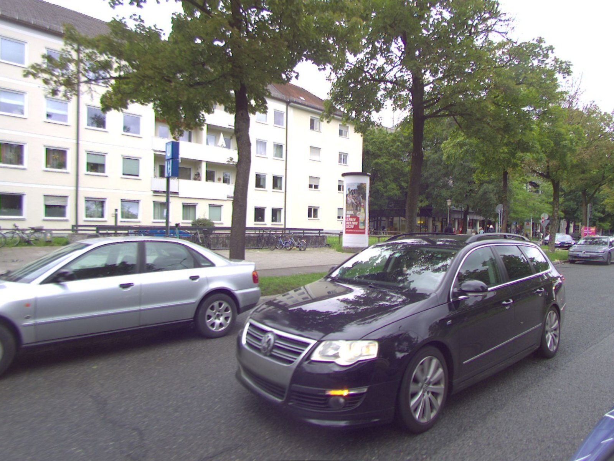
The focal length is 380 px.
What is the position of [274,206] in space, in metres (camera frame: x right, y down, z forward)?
(-2.95, -2.12, 35.32)

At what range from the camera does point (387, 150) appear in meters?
46.7

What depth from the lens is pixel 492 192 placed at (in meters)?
38.7

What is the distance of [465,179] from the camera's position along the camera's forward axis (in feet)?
137

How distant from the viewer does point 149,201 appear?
27912 mm

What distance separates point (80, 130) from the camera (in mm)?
24921

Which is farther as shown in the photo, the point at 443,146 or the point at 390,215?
the point at 390,215

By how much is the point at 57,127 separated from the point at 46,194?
13.4 ft

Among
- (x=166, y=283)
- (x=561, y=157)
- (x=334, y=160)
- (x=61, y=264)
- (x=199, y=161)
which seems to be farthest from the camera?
(x=334, y=160)

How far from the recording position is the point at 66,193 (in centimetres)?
2452

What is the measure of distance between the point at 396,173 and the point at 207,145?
24683 millimetres

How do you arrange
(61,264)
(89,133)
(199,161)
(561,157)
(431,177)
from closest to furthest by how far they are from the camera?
(61,264)
(561,157)
(89,133)
(199,161)
(431,177)

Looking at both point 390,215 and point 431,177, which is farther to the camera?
point 390,215

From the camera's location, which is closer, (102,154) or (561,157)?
(561,157)

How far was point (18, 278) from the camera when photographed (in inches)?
167

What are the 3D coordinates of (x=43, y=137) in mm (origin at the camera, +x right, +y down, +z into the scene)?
(-16230, -5505, 23636)

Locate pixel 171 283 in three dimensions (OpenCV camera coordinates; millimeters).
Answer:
(-1781, 670, 5045)

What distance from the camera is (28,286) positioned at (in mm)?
4054

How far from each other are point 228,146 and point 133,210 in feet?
33.1

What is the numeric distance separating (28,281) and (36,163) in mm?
24039

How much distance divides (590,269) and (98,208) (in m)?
28.3

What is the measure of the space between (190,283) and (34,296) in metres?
1.72

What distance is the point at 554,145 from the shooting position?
15809mm
